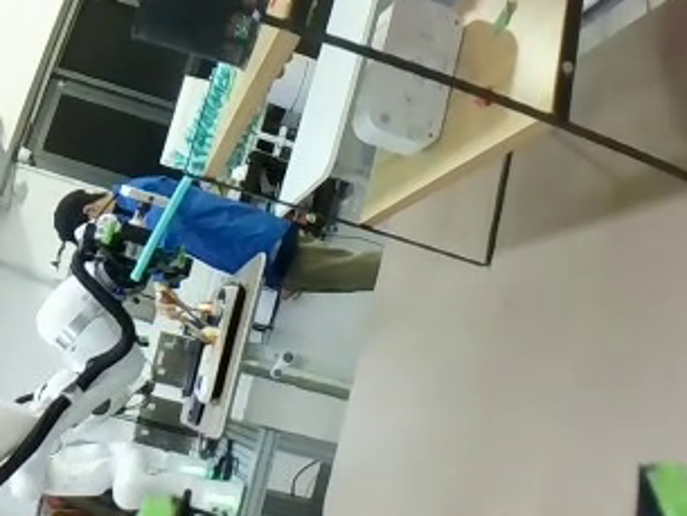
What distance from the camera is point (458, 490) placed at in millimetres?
824

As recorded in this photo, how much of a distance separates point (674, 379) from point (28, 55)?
5387 millimetres

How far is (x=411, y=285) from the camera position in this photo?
1161 millimetres

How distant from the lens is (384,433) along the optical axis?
1086mm

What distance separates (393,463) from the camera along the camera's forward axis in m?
1.017

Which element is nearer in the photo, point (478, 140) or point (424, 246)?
point (478, 140)

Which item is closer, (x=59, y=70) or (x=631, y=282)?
(x=631, y=282)

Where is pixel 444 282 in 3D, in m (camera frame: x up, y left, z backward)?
(-0.031, -0.129, -1.037)

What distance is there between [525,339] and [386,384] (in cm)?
37.6

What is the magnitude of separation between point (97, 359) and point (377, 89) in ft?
2.034

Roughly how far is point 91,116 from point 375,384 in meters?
4.748

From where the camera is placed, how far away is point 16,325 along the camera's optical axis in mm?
5220

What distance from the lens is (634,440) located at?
1.904 feet

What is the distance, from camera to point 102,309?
3.595 feet

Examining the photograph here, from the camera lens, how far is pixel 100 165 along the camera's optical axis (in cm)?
544.6

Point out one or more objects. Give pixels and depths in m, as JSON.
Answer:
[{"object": "shelf", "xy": [478, 145], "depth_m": 0.600}]

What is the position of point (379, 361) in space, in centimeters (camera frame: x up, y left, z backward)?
(-15.0, -5.3, -118.7)

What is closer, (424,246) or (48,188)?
(424,246)
